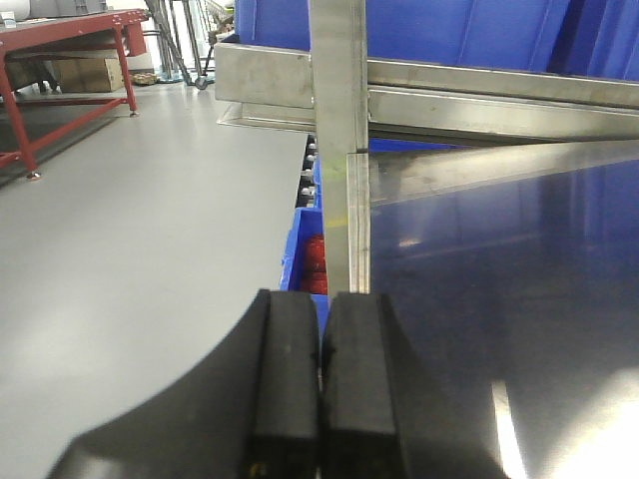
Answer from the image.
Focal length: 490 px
Need depth of the surface at (295,231) from the camera.
a: 89.4 cm
b: 167.9 cm
c: 315.1 cm

a

Which one is more distant from the lens: the surface at (517,65) or the surface at (299,231)?
a: the surface at (517,65)
b: the surface at (299,231)

b

Distance of the surface at (245,258) from the lens?
a: 166.0 cm
b: 337.6 cm

a

How far back from the lens is the surface at (247,79)?
a: 16.3 cm
b: 8.3 cm
c: 62.5 cm
d: 31.9 cm

c

Kindly provide the distance between the surface at (245,258) and the surface at (30,295).
a: 66.2 cm
b: 32.6 cm

a

Give the range difference of the surface at (43,236) relative to the surface at (30,295).
a: 160.0 cm
b: 332.5 cm
c: 37.0 cm
d: 77.0 cm

c

Distance of the surface at (299,231) relative to the surface at (295,231)?

0.8 cm

